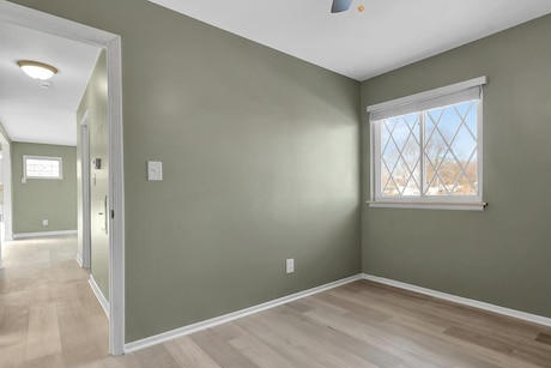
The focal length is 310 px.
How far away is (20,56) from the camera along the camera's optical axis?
10.6ft

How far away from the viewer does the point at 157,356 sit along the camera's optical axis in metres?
1.98

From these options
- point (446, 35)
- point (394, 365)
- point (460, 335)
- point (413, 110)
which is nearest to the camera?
point (394, 365)

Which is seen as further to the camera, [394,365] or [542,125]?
[542,125]

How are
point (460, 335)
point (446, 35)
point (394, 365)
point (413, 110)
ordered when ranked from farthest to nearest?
point (413, 110), point (446, 35), point (460, 335), point (394, 365)

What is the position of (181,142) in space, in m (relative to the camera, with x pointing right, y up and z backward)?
(-0.68, 0.30, -2.35)

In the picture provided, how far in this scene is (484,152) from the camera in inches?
101

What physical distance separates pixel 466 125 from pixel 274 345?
2485mm

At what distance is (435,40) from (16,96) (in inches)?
208

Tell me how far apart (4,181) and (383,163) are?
8.36 metres

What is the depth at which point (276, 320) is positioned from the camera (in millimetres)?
2461

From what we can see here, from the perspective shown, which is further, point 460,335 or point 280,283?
point 280,283

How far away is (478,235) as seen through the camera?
101 inches

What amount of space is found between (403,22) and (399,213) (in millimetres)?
1785

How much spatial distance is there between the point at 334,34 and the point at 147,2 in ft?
4.63

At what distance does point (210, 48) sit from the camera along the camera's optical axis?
99.0 inches

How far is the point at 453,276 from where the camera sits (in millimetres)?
2730

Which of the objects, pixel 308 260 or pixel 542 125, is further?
pixel 308 260

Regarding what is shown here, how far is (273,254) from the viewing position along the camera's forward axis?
283 cm

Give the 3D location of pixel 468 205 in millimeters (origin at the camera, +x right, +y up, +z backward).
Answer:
(1696, -192, -2598)

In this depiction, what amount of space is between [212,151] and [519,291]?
106 inches

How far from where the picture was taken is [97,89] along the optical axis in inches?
127

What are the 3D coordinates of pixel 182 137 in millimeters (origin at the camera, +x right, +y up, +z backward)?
(-668, 335, -2353)
